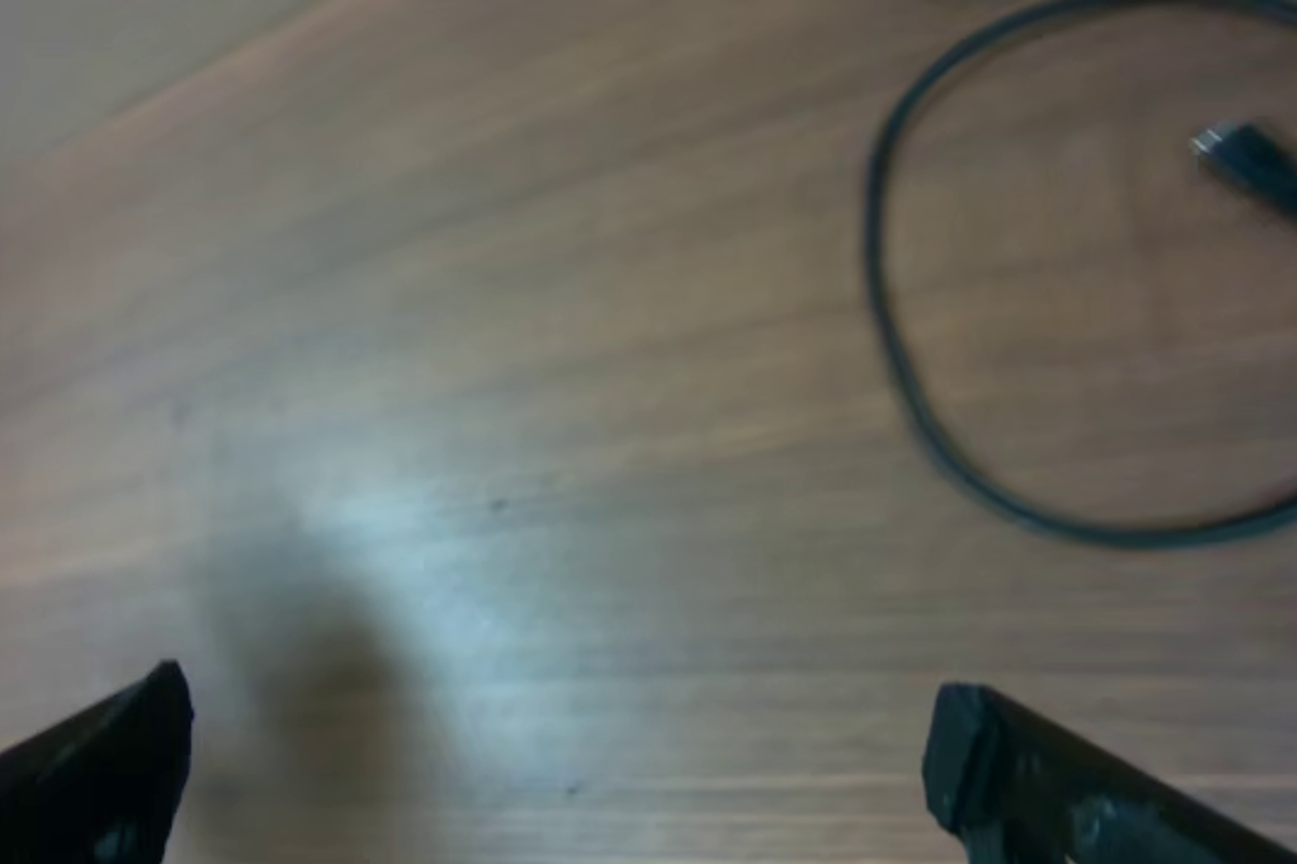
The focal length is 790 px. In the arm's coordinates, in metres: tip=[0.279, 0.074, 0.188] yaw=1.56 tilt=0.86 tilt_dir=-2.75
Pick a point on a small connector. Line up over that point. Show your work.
Small connector: pixel (1242, 153)
Spot straight below the gripper: (815, 714)
Error right in the image ≈ 0.155 m
Error up in the image ≈ 0.175 m
Image right, in the arm's axes = (cos(yaw), sin(yaw)) = (cos(1.56), sin(1.56)) = (0.011, 1.000)
Image up, in the arm's axes = (-sin(yaw), cos(yaw)) = (-1.000, 0.011)
Move = error right * image right + error up * image up = 0.155 * (0.011, 1.000) + 0.175 * (-1.000, 0.011) = (-0.173, 0.157) m
Target = tip + move = (0.279, 0.074) + (-0.173, 0.157) = (0.106, 0.231) m
Length of the move = sqrt((-0.173)^2 + 0.157^2) = 0.234 m
Lined up already (within 0.02 m)? 0.234 >= 0.02, so no
